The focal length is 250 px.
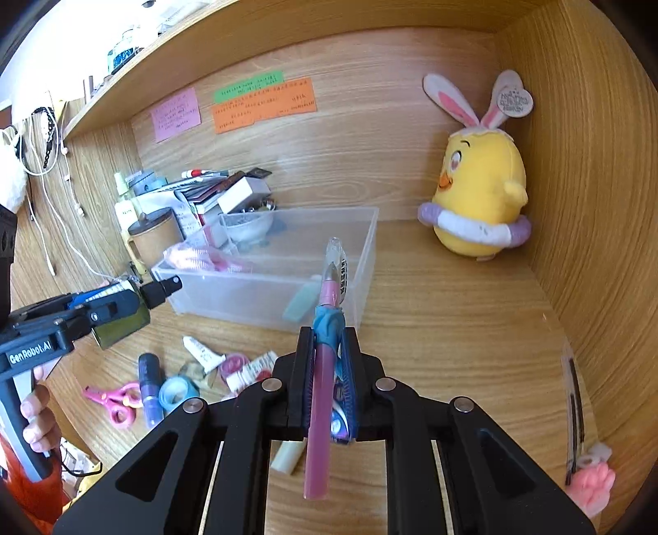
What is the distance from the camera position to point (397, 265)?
32.9cm

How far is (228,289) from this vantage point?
24.4 cm

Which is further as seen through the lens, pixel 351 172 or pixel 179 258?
pixel 351 172

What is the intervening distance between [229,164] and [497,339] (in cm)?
52.2

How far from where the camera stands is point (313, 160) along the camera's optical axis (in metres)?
0.416

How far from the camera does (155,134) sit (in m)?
0.429

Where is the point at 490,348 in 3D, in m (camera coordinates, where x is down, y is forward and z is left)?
(0.071, 0.194, -0.156)

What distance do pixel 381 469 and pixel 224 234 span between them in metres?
0.392

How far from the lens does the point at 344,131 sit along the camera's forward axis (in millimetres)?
374

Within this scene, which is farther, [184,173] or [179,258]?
[184,173]

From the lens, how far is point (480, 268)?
29.0 cm

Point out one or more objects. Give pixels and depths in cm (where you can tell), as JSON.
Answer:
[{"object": "pink pen", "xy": [321, 395]}, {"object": "yellow chick plush", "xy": [481, 185], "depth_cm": 23.3}]

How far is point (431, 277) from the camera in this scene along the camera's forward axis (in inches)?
11.64

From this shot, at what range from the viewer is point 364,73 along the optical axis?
1.005ft

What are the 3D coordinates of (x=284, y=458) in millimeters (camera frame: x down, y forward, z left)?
(126, 138, 27)

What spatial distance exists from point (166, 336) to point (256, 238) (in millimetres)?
212

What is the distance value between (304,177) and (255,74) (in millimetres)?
221

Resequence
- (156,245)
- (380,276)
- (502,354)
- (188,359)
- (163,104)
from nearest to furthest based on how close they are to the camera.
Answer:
1. (502,354)
2. (188,359)
3. (380,276)
4. (156,245)
5. (163,104)
